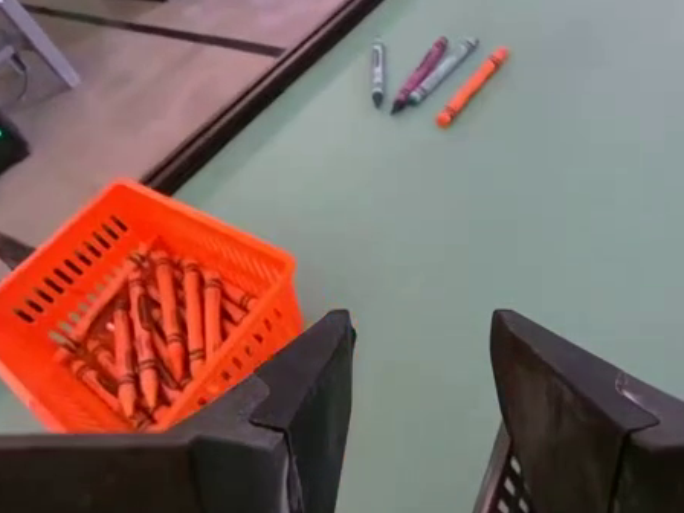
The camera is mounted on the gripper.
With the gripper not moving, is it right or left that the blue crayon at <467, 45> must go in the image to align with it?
left
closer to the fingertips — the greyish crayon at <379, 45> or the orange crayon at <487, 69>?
orange crayon
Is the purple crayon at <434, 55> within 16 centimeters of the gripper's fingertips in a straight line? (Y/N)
N
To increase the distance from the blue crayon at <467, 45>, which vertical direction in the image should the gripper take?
down
